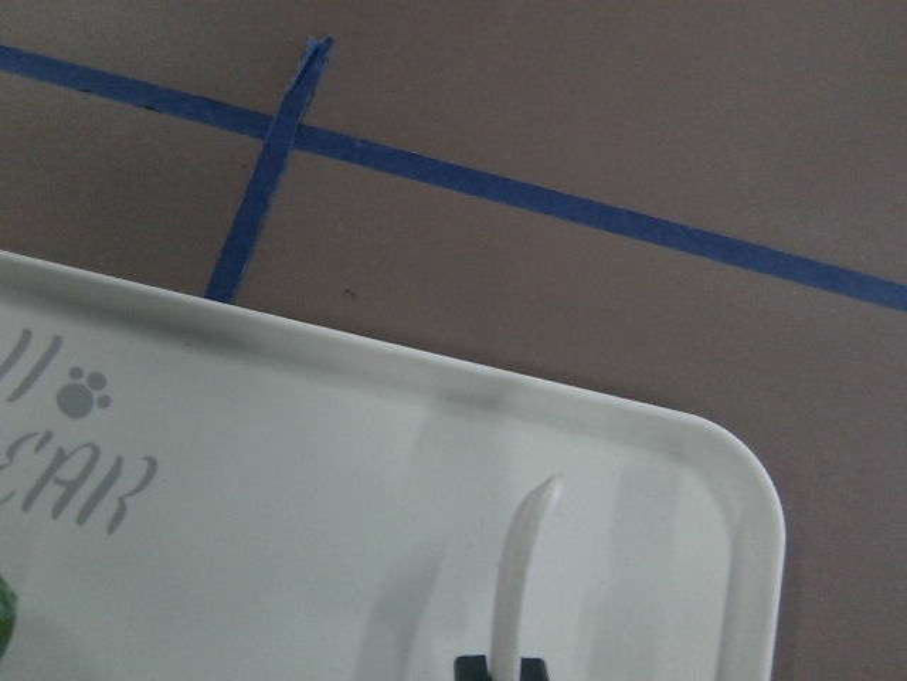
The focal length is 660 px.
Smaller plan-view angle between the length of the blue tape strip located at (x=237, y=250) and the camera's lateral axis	75°
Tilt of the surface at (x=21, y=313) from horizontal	3°
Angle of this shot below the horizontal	75°
